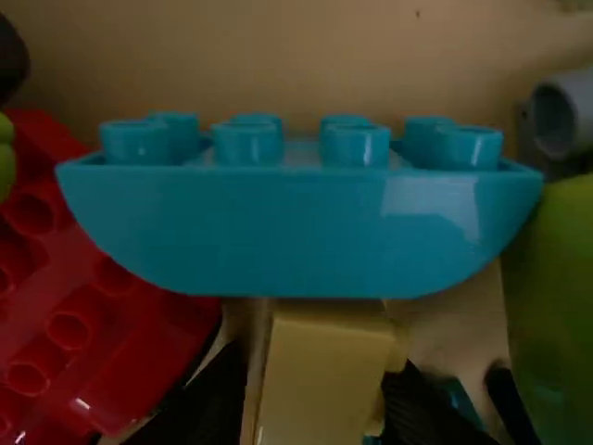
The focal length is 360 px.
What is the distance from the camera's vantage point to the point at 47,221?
62 mm

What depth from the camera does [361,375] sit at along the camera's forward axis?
2.42 inches

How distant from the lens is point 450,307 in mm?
92

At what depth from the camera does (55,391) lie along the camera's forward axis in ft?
0.220

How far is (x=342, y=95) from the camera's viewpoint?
2.90 inches

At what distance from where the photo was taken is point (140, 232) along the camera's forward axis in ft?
0.156

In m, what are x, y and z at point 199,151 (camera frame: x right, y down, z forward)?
(-0.018, -0.013, 0.061)

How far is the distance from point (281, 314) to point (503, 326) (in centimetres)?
6.7

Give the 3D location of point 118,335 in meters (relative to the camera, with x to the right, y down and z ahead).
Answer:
(-0.033, 0.019, 0.063)

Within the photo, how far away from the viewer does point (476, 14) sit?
0.068 meters

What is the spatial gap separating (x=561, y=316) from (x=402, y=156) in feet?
0.114

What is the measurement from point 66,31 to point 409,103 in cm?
7.0

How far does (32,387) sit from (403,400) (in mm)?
68

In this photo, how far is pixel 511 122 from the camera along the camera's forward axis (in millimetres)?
75

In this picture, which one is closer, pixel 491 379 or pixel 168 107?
pixel 168 107
